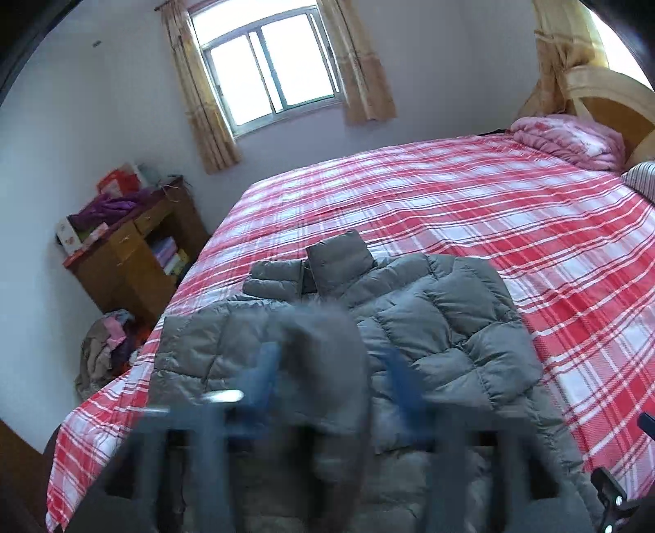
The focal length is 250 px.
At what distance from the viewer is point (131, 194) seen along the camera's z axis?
1210 millimetres

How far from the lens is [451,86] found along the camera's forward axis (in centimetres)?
136.1

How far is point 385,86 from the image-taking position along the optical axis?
4.509 ft

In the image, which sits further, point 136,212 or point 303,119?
point 303,119

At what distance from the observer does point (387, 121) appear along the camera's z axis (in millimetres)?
1602

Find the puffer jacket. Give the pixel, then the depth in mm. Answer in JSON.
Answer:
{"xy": [430, 328], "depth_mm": 243}

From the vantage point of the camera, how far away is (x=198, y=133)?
1.501 m

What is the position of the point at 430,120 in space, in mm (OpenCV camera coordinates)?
(793, -1280, 1568)

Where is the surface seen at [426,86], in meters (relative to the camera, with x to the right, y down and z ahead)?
(0.742, -1.506, 1.394)

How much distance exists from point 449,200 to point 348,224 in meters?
0.239

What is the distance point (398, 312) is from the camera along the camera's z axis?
0.266m

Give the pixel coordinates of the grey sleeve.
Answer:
[328, 369]

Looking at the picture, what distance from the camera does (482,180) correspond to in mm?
556

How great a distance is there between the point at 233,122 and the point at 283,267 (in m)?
1.892

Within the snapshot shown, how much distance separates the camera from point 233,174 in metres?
1.816

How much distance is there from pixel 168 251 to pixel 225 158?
82.3 centimetres

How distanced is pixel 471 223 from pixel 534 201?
0.704 feet

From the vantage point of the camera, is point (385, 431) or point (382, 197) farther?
point (382, 197)

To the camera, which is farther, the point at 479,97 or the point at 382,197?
the point at 479,97

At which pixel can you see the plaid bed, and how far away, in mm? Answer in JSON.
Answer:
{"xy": [491, 213], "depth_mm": 422}
